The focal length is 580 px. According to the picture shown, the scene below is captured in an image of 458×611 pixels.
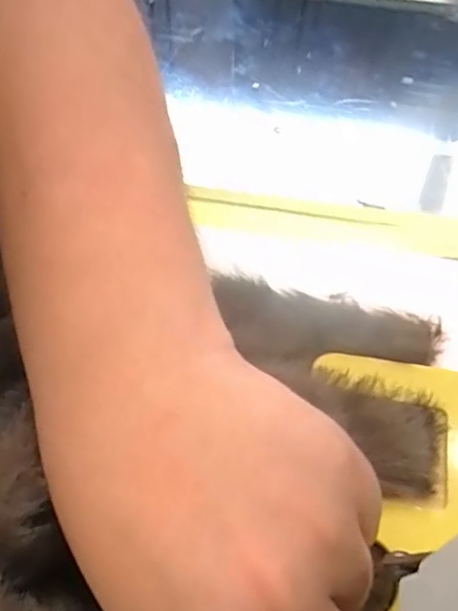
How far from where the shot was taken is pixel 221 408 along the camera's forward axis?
0.162 meters

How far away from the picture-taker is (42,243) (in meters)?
0.185

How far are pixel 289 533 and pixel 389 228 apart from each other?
0.198 metres

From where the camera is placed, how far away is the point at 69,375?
167mm

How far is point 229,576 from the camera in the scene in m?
0.133

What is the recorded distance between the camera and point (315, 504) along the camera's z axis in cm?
14.8

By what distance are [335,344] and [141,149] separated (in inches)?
4.42

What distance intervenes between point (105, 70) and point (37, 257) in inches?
3.65

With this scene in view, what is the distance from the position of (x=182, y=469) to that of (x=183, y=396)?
2.2 cm

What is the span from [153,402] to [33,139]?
11.2 centimetres

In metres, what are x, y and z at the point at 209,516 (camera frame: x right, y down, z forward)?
(-0.005, 0.055, 0.142)

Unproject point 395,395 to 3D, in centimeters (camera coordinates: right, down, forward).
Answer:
(6.6, 3.8, 23.7)

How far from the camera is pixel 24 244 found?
0.192m

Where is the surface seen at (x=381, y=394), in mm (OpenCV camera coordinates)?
(61, 38, 237)

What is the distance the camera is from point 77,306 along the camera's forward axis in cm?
17.2

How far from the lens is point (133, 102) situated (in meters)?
0.234

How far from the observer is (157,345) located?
17.0 centimetres
